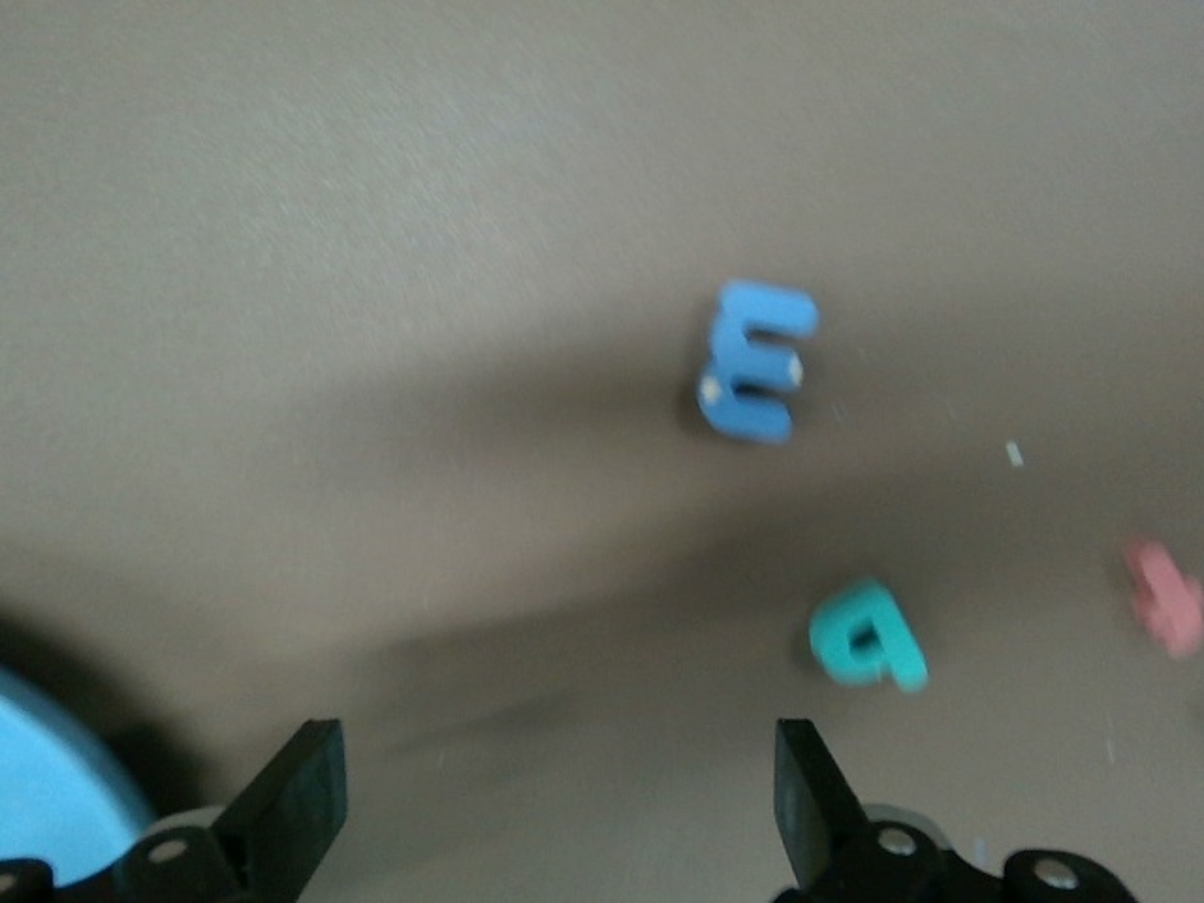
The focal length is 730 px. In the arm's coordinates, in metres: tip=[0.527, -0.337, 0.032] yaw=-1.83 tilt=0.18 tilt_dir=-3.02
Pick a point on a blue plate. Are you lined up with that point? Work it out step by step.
Blue plate: at (47, 800)
Spot straight below the gripper: (560, 645)
Gap right in the image ≈ -0.138 m
Gap up in the image ≈ -0.031 m
Image right, in the arm's axes = (cos(yaw), sin(yaw)) = (cos(-1.83), sin(-1.83)) = (-0.256, -0.967)
Image up, in the arm's axes = (-sin(yaw), cos(yaw)) = (0.967, -0.256)
Move = gap right × image right + gap up × image up = -0.138 × (-0.256, -0.967) + (-0.031) × (0.967, -0.256) = (0.005, 0.141) m
New position = tip + move = (0.527, -0.337) + (0.005, 0.141) = (0.532, -0.196) m
Length of the move = √(0.005² + 0.141²) = 0.141 m
Lined up (within 0.02 m)? 0.141 ≥ 0.02, so no
